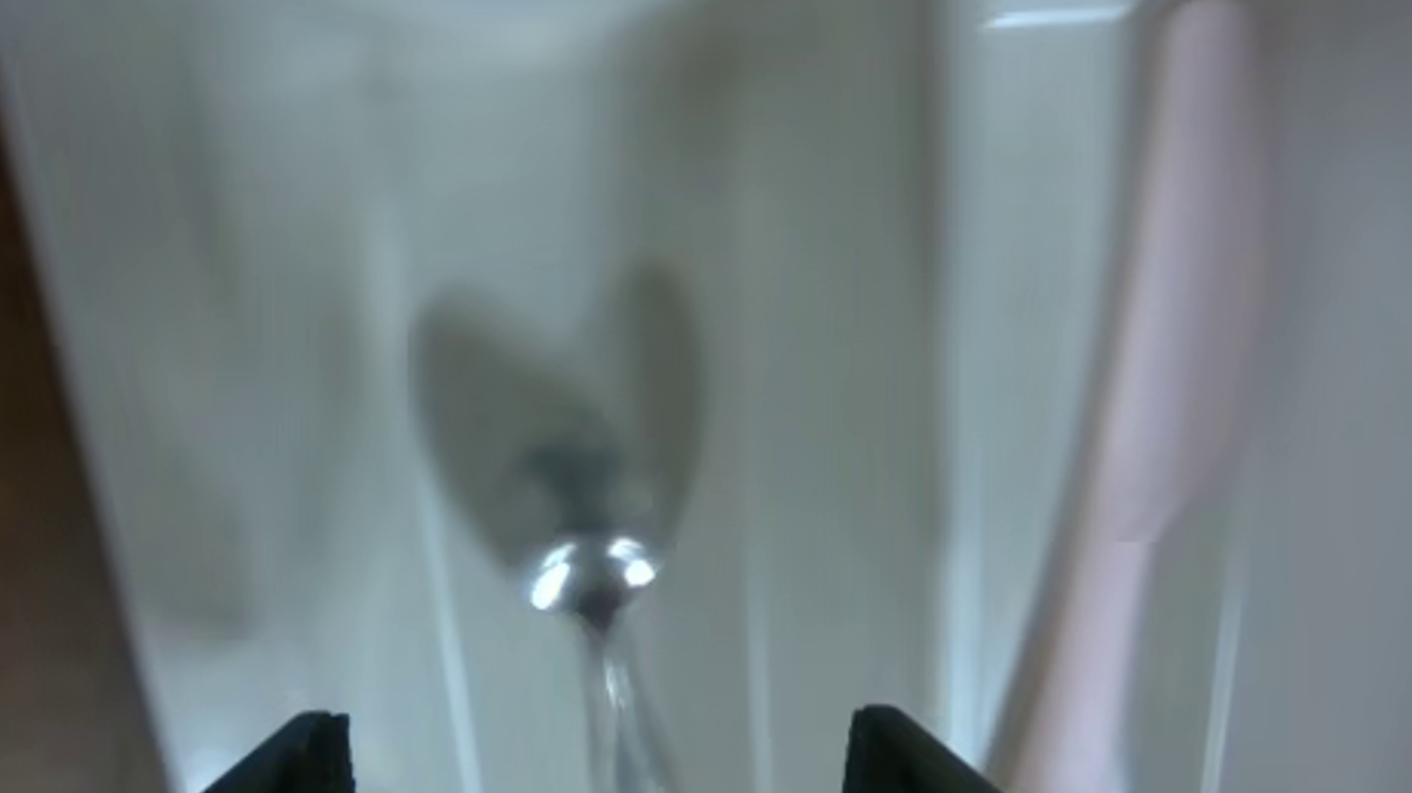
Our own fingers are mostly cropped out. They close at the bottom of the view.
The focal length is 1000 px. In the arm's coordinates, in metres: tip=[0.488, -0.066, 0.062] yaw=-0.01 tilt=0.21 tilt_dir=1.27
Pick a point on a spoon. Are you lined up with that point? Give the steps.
Spoon: at (598, 561)
Where the gripper would land: (576, 514)
Gap right in the image: about 0.004 m
Gap up in the image: about -0.008 m
Image right, in the arm's axes = (cos(yaw), sin(yaw)) = (cos(-0.01), sin(-0.01)) = (1.000, -0.010)
Image up, in the arm's axes = (-sin(yaw), cos(yaw)) = (0.010, 1.000)
Move = gap right * image right + gap up * image up = 0.004 * (1.000, -0.010) + (-0.008) * (0.010, 1.000) = (0.004, -0.008) m
Target = tip + move = (0.488, -0.066) + (0.004, -0.008) = (0.492, -0.074) m
Distance to move = sqrt(0.004^2 + (-0.008)^2) = 0.009 m
Lined up (within 0.02 m)? 0.009 < 0.02, so yes
